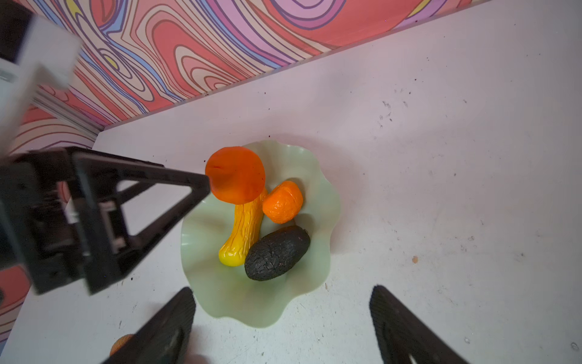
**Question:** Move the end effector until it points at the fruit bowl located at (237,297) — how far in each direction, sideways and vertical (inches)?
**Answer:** 2.1 inches to the left, 6.1 inches down.

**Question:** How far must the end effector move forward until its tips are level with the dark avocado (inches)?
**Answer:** 5.1 inches.

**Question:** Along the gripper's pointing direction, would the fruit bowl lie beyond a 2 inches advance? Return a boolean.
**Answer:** True

